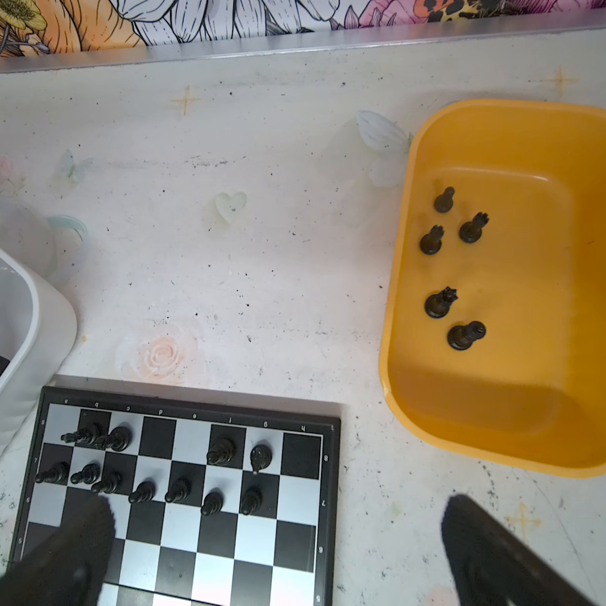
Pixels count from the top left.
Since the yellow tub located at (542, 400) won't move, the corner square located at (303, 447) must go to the right in the image to meet it.
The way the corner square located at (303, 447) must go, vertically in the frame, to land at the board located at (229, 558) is down.
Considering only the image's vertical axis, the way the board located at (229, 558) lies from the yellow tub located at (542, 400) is down.
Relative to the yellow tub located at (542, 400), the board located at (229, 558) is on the left in the image.
